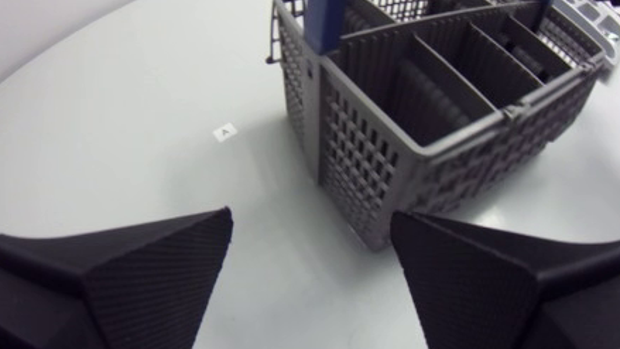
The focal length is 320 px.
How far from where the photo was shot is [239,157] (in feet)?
0.818

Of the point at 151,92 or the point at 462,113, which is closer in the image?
the point at 462,113

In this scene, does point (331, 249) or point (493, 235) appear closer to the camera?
point (493, 235)

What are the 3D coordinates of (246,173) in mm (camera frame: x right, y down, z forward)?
(-49, -1, 242)

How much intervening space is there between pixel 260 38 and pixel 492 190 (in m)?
0.287

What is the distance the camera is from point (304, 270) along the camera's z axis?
0.661 feet

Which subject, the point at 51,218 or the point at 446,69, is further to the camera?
the point at 51,218

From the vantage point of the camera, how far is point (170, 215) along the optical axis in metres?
0.221

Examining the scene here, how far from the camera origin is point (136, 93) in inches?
11.53

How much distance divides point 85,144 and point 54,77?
0.174 metres

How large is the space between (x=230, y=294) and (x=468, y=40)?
8.88 inches

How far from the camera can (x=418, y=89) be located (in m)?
0.167

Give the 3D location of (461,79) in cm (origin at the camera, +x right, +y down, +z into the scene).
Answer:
(7.6, -4.6, 14.3)

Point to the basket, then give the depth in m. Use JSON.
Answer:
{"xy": [438, 89], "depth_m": 0.160}

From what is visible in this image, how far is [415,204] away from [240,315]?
0.126m

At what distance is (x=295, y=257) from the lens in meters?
0.206

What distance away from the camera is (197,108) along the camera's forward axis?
280mm

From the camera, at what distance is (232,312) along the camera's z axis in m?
0.186
